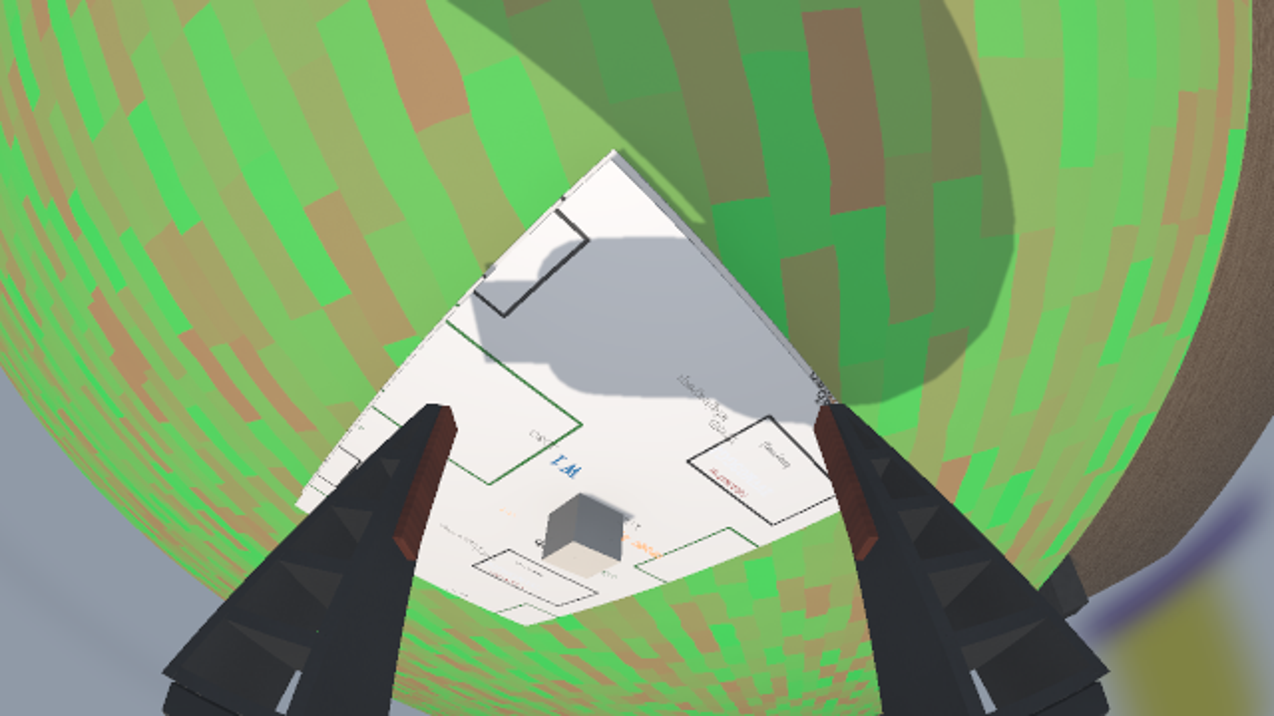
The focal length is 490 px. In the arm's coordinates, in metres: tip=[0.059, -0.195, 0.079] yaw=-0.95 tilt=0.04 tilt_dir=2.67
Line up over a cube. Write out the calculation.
Cube: at (584, 537)
Going straight down, the gripper lands at: (639, 324)
Offset right in the picture ≈ -0.018 m
Offset up in the picture ≈ -0.075 m
Picture right, in the arm's axes = (cos(yaw), sin(yaw)) = (cos(-0.95), sin(-0.95)) = (0.582, -0.813)
Picture up, in the arm's axes = (-sin(yaw), cos(yaw)) = (0.813, 0.582)
Move = offset right × picture right + offset up × picture up = -0.018 × (0.582, -0.813) + (-0.075) × (0.813, 0.582) = (-0.071, -0.029) m
Goal = tip + move = (0.059, -0.195) + (-0.071, -0.029) = (-0.012, -0.224) m
Distance to move = √((-0.071)² + (-0.029)²) = 0.077 m
Lined up already (within 0.02 m)? 0.077 ≥ 0.02, so no
